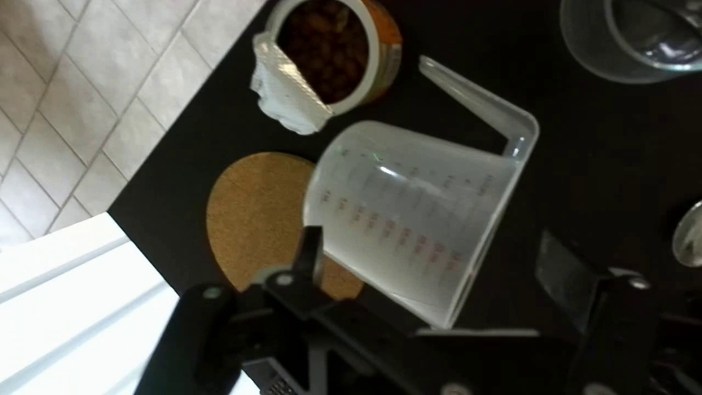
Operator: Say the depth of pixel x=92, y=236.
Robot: Roughly 1149mm from the viewpoint.
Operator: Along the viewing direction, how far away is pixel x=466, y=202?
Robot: The depth is 226mm.
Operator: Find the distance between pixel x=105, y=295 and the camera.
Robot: That's 1033mm.
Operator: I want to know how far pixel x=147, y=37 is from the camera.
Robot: 1297mm.
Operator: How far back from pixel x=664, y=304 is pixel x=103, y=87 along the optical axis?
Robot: Looks like 1326mm.
